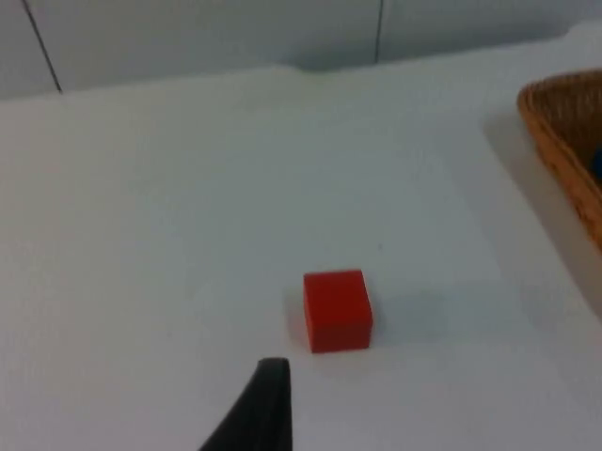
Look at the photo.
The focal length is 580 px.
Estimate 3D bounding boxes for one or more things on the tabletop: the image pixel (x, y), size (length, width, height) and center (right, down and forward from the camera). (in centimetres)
red cube: [339, 314]; [5.0, 4.9, 5.0]; [2.7, 7.4, 47.1] cm

